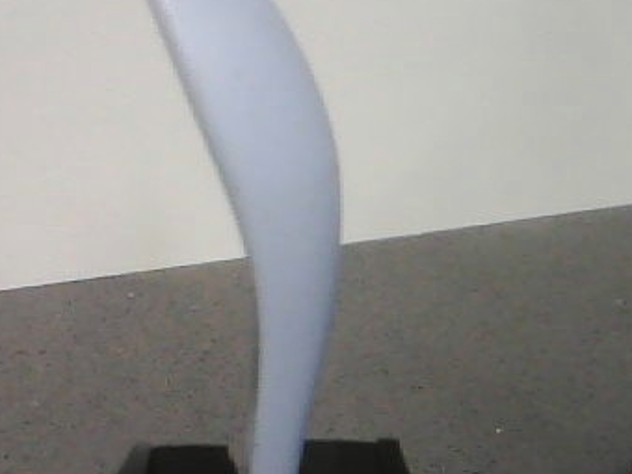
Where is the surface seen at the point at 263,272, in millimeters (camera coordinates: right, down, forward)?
(-5, 3, 87)

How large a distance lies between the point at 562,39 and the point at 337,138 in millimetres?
185

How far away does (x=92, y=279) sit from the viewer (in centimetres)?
69.1

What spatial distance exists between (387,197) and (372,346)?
167 mm

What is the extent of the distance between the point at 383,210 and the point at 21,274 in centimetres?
28.4

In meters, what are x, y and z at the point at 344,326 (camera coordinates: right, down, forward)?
(0.020, 0.061, 0.622)

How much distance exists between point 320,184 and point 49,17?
568mm

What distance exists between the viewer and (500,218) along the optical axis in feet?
2.501

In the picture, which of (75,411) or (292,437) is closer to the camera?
(292,437)

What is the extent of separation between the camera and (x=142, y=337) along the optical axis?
616mm

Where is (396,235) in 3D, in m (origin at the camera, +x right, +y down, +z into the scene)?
(0.065, -0.001, 0.745)

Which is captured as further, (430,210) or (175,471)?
(430,210)

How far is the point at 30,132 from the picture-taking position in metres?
0.637

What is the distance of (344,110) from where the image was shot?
68.5cm

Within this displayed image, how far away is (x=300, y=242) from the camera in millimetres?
87

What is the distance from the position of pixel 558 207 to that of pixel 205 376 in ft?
1.156

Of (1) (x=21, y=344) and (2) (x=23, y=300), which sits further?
(2) (x=23, y=300)

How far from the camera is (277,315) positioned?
8.9 cm

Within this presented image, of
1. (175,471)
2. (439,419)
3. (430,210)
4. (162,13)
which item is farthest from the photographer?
(430,210)

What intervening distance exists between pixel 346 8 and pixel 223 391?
28.5cm

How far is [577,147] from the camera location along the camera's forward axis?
0.750 meters

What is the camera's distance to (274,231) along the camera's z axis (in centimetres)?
8.6

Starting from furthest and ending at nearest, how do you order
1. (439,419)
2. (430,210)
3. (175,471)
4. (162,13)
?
(430,210) → (439,419) → (175,471) → (162,13)
